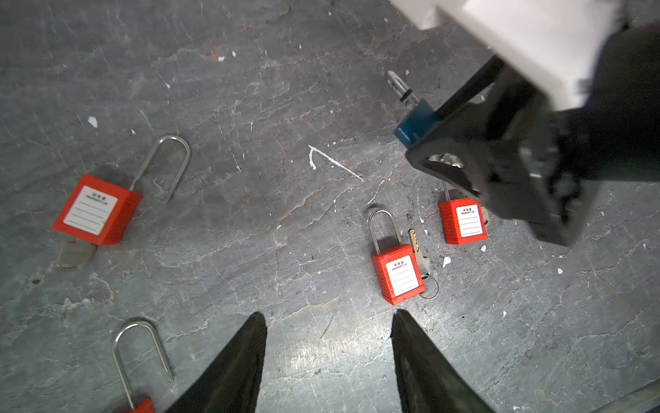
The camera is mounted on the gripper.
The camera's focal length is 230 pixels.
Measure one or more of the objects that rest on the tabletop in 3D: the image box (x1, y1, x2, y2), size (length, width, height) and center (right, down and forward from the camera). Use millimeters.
red padlock: [52, 135, 191, 245], [112, 51, 21], [-170, -15, 203] mm

